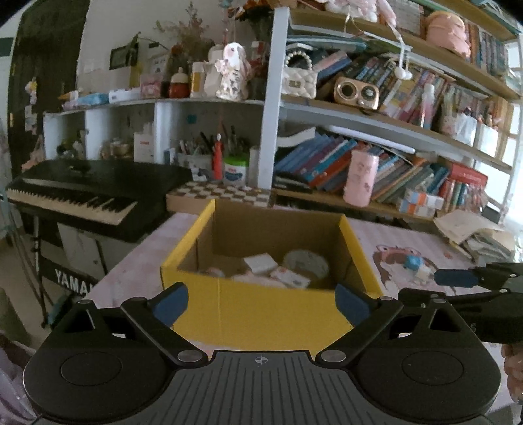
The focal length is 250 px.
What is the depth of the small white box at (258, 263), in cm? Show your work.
Actual span ≈ 4.8 cm
Endpoints: (248, 266), (275, 261)
Apparent span = √((275 − 248)² + (266 − 261)²) = 27 px
Depth = focal length × actual span ÷ apparent span = 250 × 4.8 ÷ 27 = 44.4 cm
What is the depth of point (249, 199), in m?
0.627
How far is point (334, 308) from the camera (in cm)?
23.7
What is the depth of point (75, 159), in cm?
81.1
